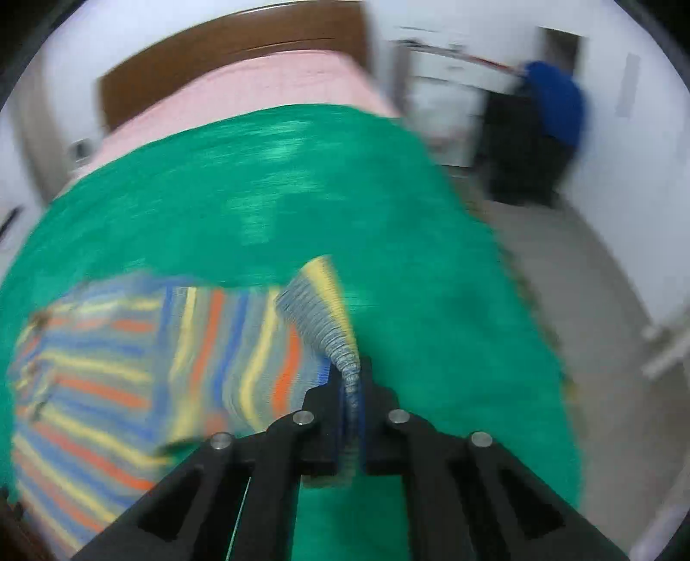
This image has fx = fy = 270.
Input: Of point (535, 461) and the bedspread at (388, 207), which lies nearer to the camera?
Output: point (535, 461)
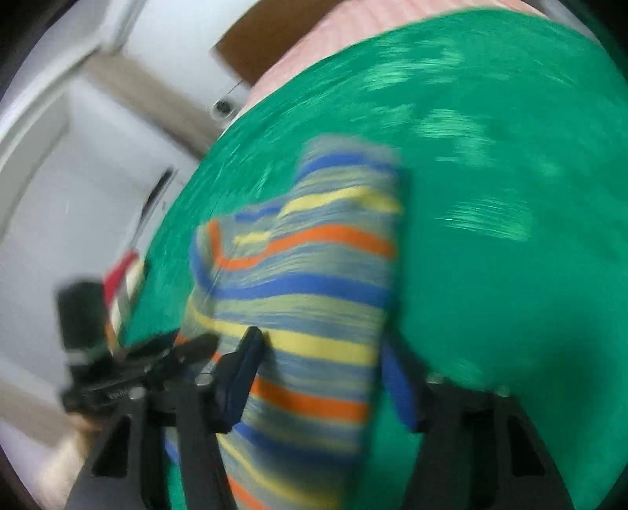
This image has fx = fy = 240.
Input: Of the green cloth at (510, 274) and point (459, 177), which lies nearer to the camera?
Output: the green cloth at (510, 274)
